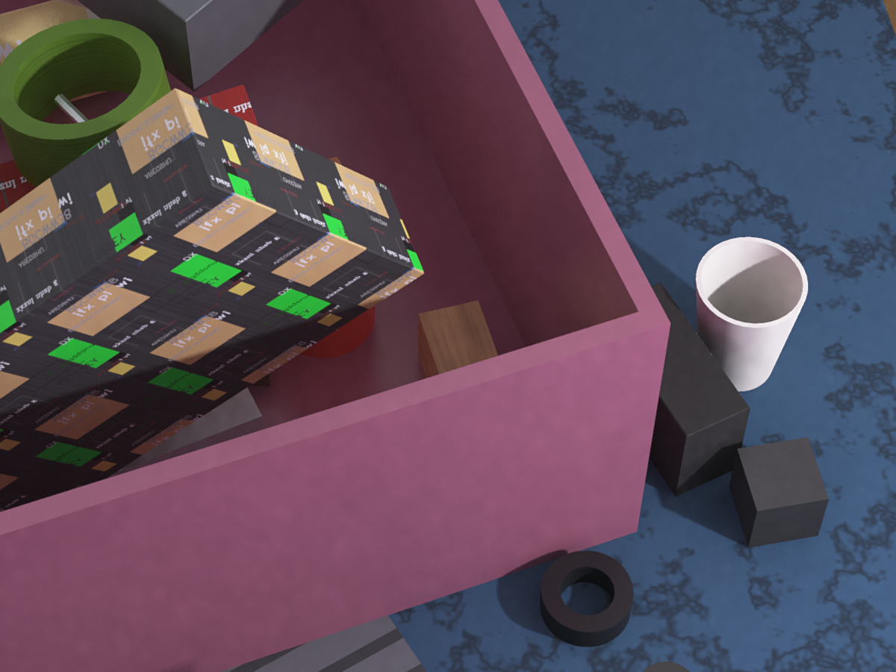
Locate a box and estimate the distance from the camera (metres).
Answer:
(173,285), 1.173 metres

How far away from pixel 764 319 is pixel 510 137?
220mm

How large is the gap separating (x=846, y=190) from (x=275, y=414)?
0.417m

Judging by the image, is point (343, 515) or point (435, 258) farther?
point (435, 258)

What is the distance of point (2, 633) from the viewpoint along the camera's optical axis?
1197 mm

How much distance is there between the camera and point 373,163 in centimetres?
153.5

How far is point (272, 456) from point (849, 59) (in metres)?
0.628

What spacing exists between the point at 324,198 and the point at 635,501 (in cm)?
28.3

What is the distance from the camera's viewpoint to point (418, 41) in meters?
1.483

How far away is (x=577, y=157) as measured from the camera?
1.261m

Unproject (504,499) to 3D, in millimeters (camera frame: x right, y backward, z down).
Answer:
(32, -1284, 92)

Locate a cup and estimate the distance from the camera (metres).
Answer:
[748,296], 1.436 metres

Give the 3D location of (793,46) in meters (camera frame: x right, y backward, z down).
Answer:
(0.242, -1.603, -0.203)

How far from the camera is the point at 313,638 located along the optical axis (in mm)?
1333

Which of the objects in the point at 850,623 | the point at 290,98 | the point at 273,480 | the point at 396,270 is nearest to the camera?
the point at 273,480

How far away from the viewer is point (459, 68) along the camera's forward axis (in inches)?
55.29

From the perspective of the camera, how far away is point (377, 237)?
1.238 m

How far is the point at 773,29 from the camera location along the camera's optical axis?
161.2 cm

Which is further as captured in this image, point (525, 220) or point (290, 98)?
point (290, 98)
